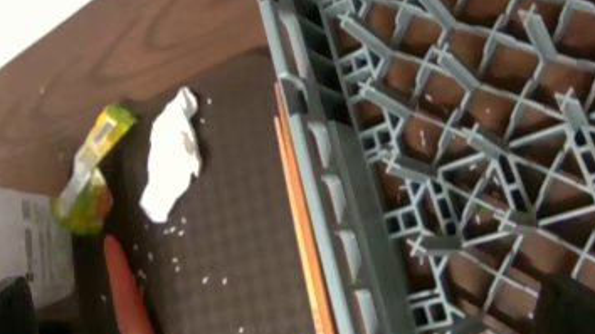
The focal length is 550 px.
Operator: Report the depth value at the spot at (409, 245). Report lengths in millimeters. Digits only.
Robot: 411
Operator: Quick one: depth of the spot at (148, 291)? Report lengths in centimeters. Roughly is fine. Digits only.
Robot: 55
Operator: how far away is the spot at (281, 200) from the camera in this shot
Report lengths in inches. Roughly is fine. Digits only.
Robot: 19
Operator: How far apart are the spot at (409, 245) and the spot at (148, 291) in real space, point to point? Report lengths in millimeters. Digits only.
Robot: 276
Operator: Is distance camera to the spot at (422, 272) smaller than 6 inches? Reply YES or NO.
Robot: NO.
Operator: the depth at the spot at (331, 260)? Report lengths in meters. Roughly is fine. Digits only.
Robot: 0.35
